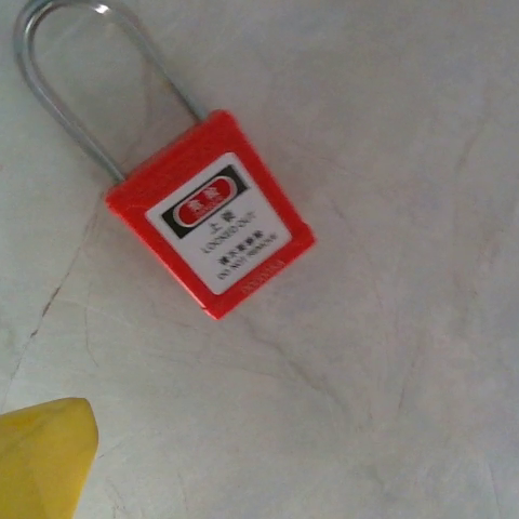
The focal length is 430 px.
If this image were projected onto a thin screen and watched from in front of the screen, would the shackle appear to the right or left of the red padlock? -> left
Scanning the photo from top to bottom, do you reach the shackle before the red padlock? -> yes
Would tapping the shackle from the left move it closer to the middle of the image? -> yes
Reading the picture upward from its lower edge, which comes last, the red padlock or the shackle? -> the shackle
